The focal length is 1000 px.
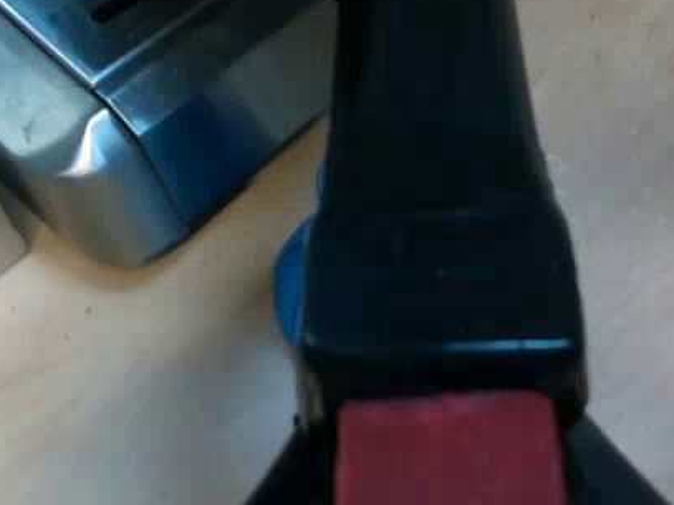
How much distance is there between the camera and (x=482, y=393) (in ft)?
0.287

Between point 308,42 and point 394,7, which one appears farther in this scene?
point 308,42

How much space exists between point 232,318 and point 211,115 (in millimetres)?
57

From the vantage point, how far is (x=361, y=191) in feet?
0.314

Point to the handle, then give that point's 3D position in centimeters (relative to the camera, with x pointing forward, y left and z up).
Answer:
(431, 174), at (9.7, -0.9, 0.8)

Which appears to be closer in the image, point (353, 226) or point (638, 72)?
point (353, 226)

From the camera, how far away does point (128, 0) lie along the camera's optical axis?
250 mm

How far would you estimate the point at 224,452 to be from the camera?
0.259 metres

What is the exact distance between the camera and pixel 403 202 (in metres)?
0.095

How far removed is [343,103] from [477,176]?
0.018 m

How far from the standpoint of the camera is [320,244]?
3.64 inches

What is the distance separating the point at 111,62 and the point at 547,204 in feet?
0.555

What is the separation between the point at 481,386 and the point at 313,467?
0.90 inches

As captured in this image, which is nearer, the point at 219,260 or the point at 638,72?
the point at 219,260

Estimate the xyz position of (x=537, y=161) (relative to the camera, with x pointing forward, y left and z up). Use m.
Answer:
(0.099, -0.020, 0.009)

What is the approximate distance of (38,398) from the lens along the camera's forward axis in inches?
10.44

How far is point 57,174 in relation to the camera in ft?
0.782

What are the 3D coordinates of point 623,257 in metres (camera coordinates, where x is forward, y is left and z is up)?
(0.284, -0.082, -0.001)
